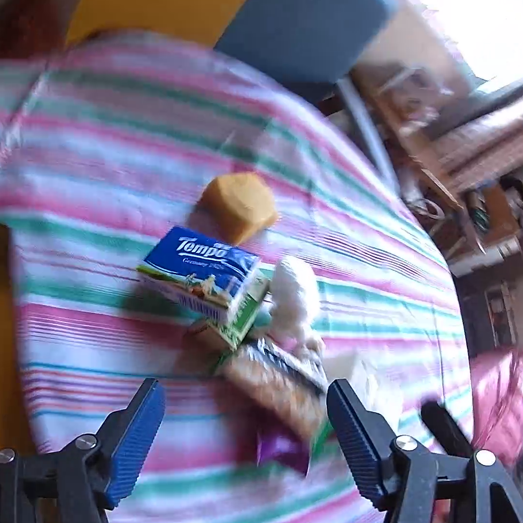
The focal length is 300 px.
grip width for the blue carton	51 mm.
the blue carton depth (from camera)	192 mm.
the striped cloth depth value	210 mm.
